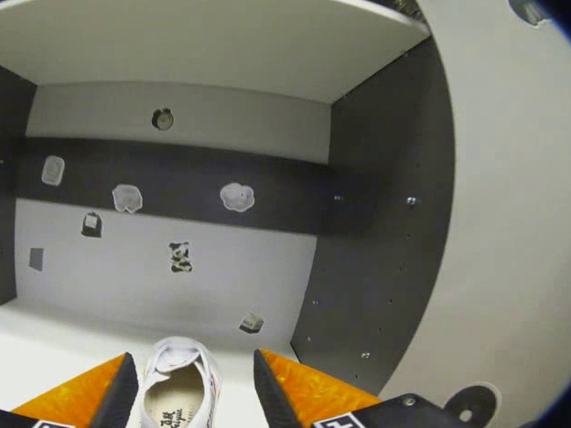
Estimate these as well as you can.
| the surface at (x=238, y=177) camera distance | 17.5 inches |
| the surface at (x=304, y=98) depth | 17.9 inches |
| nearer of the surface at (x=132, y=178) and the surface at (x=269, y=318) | The surface at (x=132, y=178) |
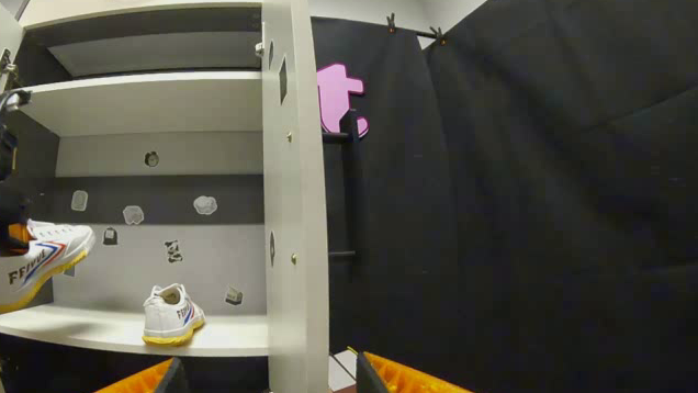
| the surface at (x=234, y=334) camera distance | 20.5 inches |
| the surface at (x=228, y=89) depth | 21.8 inches |
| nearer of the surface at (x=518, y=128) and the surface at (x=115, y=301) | The surface at (x=115, y=301) |
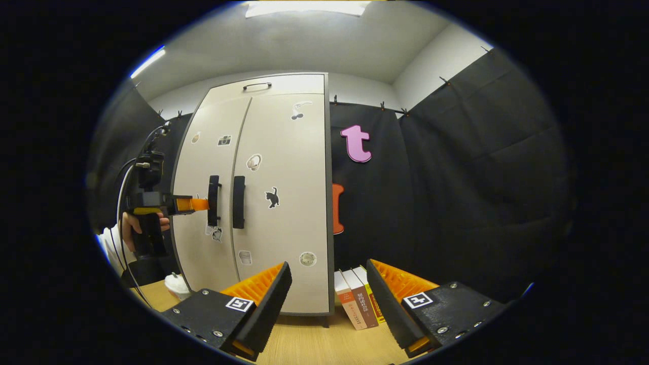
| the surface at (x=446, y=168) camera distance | 27.1 inches |
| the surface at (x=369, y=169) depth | 37.2 inches |
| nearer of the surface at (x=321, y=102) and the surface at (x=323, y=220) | The surface at (x=323, y=220) |
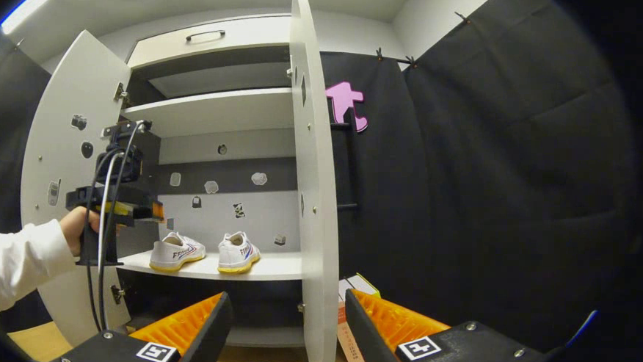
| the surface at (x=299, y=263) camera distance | 22.0 inches |
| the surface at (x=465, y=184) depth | 31.9 inches |
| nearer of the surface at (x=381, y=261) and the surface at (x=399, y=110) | The surface at (x=381, y=261) |
